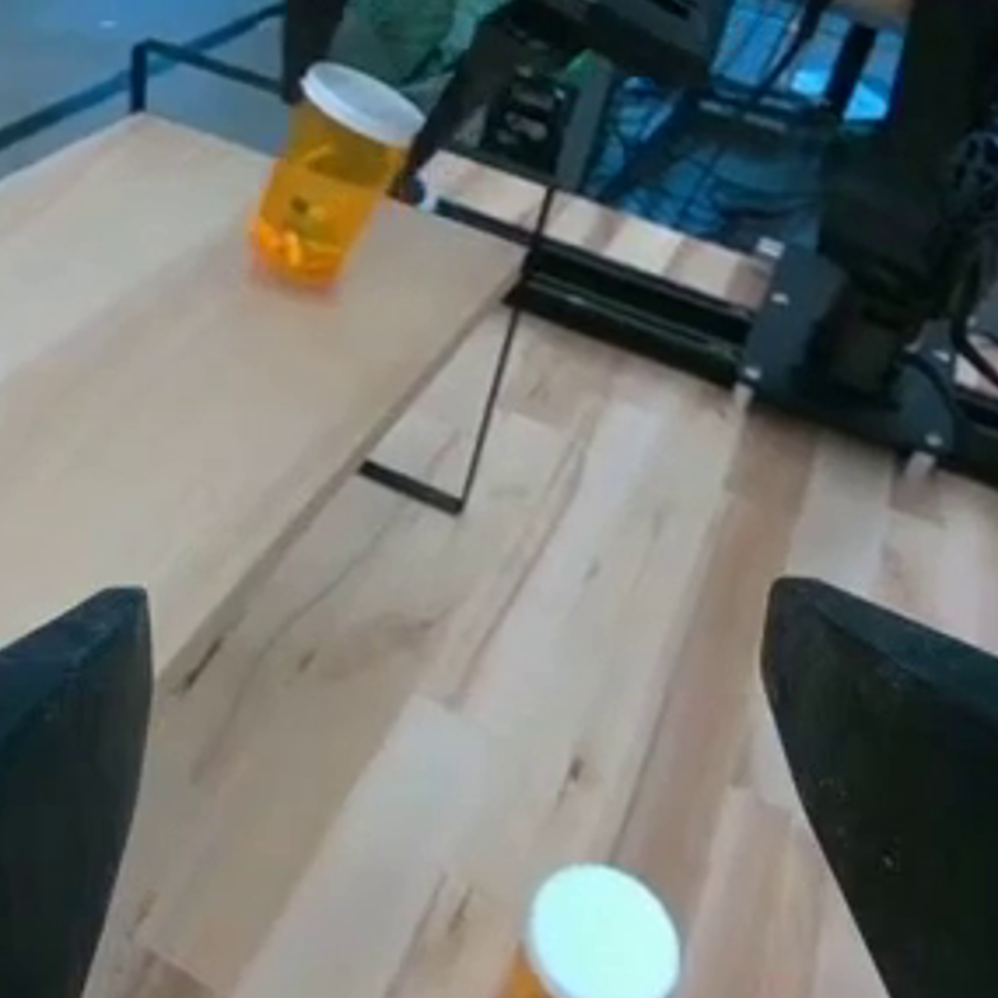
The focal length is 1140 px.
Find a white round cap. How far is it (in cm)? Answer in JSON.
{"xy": [369, 110], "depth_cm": 37.8}
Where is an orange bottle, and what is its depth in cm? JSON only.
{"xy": [590, 989], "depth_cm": 31.3}
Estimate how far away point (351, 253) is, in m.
0.454
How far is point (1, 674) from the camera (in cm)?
8.4
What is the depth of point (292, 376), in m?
0.381
